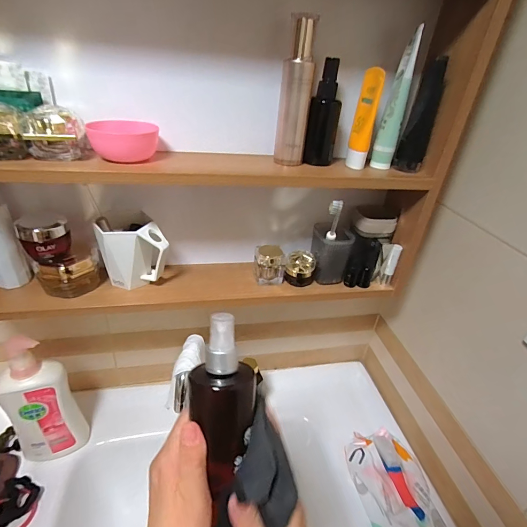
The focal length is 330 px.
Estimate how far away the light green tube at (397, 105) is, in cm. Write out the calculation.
Endpoints: (421, 23), (378, 169)
True size ≈ 21.6 cm
Apparent size = √((421 - 378)² + (169 - 23)²) = 152 px
Distance from the camera = focal length · true size / apparent size = 330 · 21.6 / 152 = 46.9 cm
